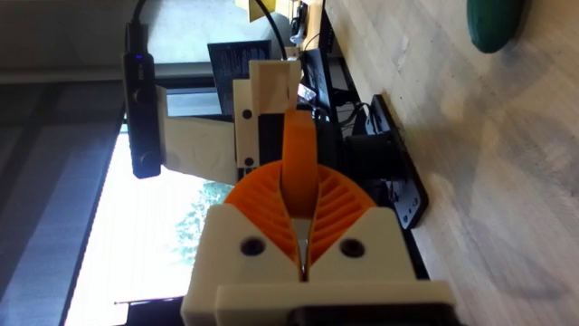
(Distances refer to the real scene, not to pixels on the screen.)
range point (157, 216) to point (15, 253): 0.9 metres
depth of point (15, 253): 2.1 metres
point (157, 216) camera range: 2.4 metres
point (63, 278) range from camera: 2.1 metres
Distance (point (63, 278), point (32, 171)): 0.9 metres
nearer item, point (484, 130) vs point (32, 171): point (484, 130)
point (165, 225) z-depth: 2.4 metres
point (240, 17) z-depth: 2.7 metres
